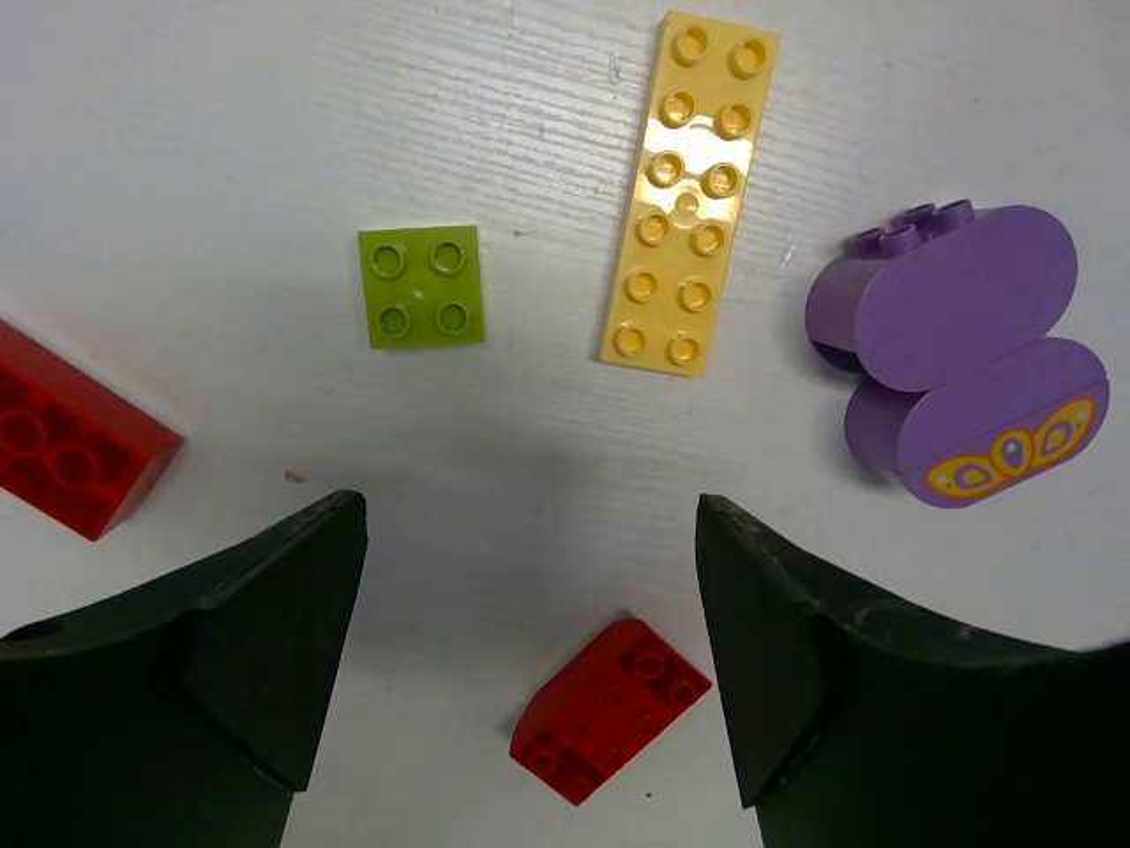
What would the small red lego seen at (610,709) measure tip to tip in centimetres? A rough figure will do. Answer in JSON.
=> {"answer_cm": 6}
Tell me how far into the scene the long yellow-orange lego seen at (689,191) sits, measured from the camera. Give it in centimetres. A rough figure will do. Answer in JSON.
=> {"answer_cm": 19}
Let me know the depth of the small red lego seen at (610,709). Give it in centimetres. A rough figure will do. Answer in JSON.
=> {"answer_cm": 22}
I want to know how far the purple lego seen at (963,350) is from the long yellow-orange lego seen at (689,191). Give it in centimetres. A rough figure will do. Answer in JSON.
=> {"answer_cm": 9}
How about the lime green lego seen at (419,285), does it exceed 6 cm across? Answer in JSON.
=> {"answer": false}
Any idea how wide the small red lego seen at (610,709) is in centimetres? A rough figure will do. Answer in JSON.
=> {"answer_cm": 4}
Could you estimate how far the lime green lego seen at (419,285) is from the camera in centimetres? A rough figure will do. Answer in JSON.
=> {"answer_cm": 19}
